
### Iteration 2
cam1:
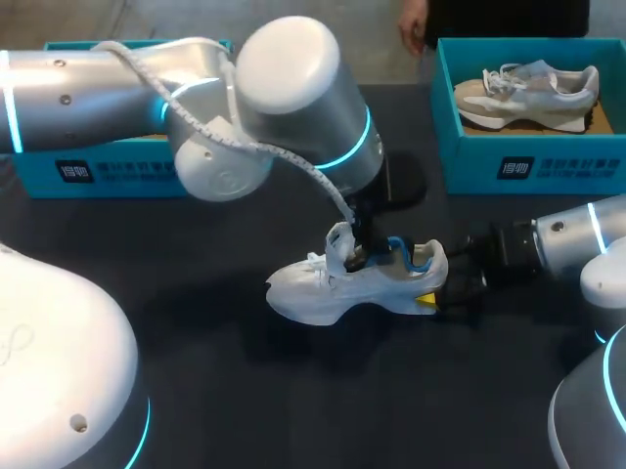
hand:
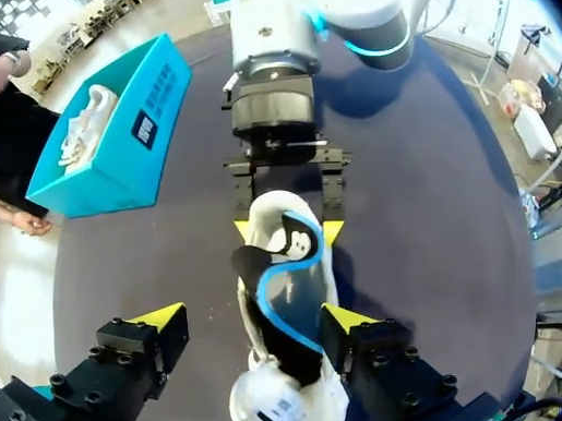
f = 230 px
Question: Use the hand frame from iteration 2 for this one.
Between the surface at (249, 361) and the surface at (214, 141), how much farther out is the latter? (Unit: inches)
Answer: The surface at (214, 141) is 5.3 in farther back.


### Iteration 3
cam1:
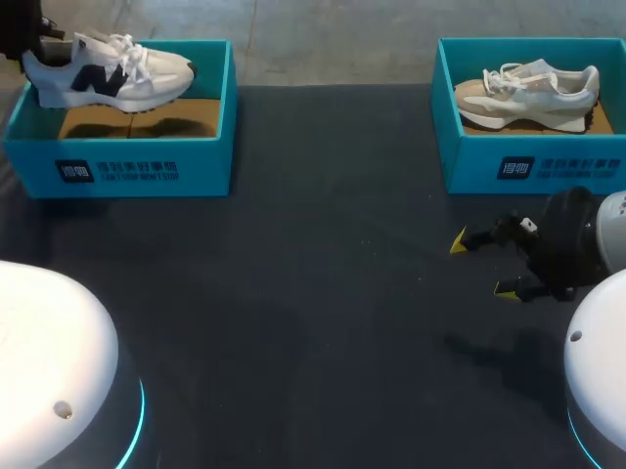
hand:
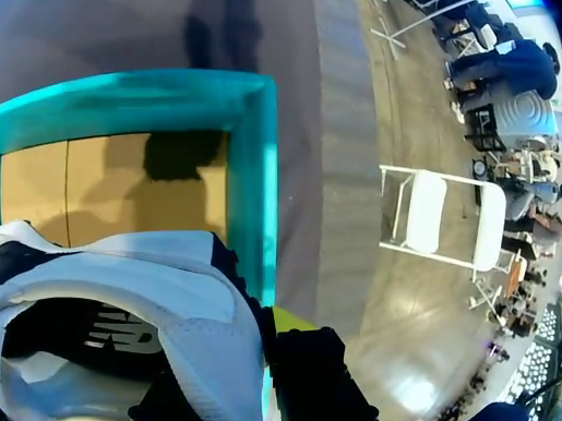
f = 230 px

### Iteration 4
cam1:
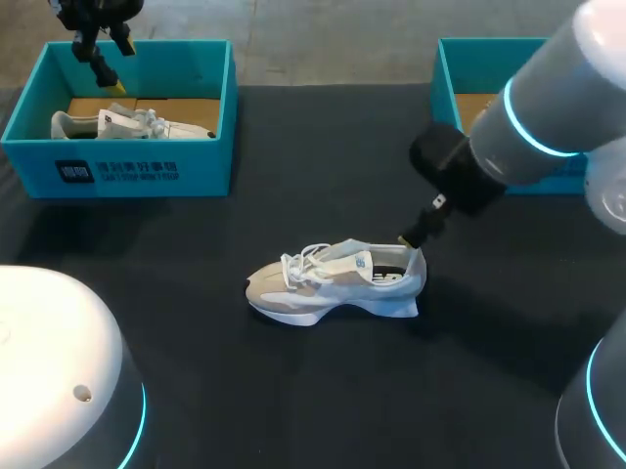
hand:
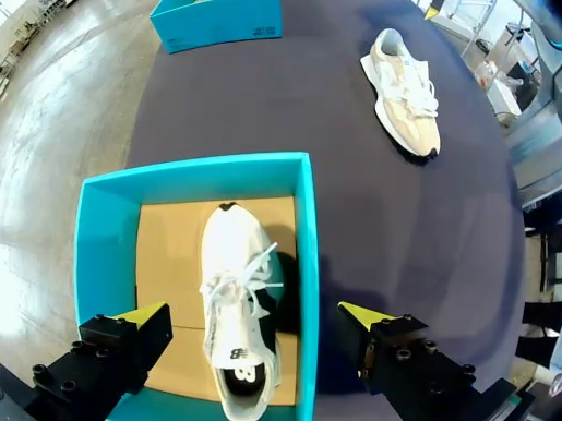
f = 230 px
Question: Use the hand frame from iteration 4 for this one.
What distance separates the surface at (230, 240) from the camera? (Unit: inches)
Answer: Roughly 10.9 in from the viewpoint.

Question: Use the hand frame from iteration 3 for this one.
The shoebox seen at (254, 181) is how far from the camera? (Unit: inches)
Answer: 6.2 in, roughly.

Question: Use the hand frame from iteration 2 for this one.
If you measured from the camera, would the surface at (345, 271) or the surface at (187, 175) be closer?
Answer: I'd say the surface at (345, 271).

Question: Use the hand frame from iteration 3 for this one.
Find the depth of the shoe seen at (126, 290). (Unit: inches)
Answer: That's 2.3 in.

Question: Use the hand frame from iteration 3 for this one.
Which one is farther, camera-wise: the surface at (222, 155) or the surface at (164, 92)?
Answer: Probably the surface at (222, 155).

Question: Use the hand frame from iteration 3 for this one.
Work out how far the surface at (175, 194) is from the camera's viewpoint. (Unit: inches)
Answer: The depth is 9.6 in.

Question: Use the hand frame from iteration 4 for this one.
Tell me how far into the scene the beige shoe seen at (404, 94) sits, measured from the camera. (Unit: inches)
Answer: Estimated at 13.3 in.

